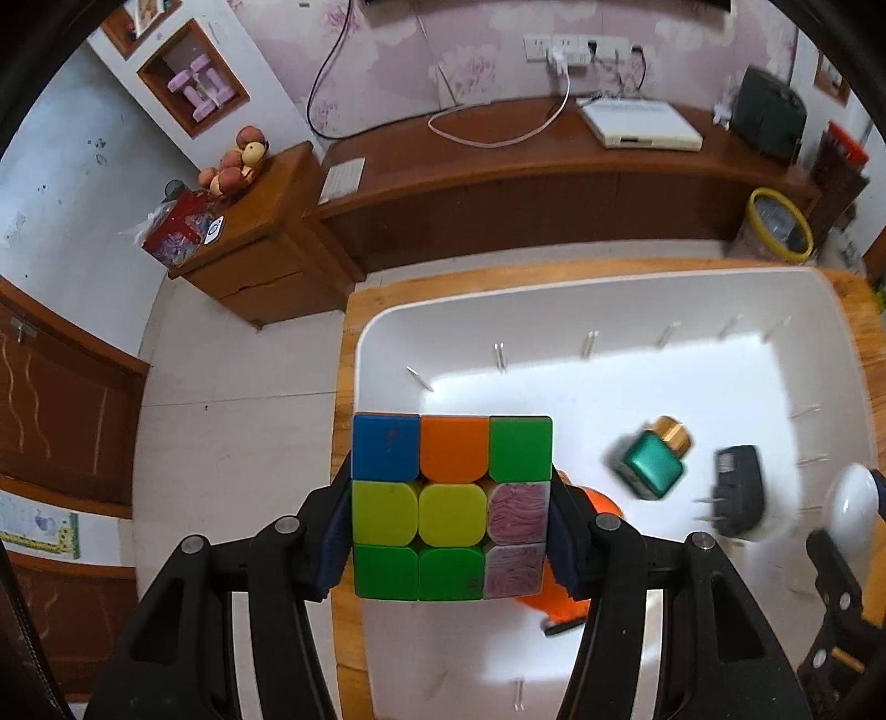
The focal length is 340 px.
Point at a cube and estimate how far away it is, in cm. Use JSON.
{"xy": [452, 507], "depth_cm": 8.5}
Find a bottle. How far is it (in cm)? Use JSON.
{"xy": [654, 465], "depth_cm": 15.3}
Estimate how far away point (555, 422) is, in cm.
20.9
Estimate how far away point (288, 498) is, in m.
0.94
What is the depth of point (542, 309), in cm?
16.7
